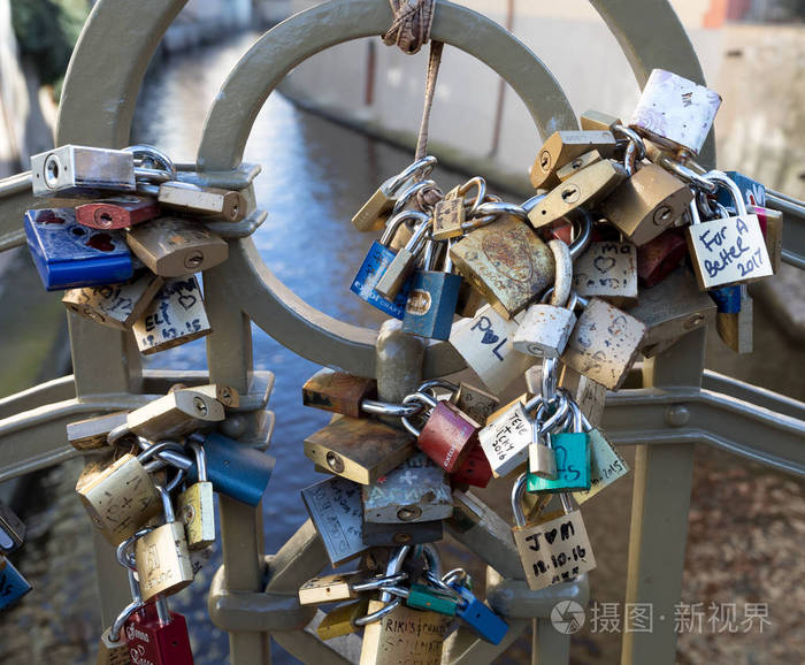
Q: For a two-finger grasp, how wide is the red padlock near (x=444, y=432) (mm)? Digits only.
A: 38
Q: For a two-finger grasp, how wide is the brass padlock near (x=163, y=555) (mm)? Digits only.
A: 36
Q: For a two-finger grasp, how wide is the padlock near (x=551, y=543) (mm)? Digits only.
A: 46
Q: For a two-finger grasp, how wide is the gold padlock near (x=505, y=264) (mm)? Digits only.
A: 59
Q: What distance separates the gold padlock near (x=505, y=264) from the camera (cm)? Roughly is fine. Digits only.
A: 77
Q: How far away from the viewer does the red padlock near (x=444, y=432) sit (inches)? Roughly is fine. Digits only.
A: 32
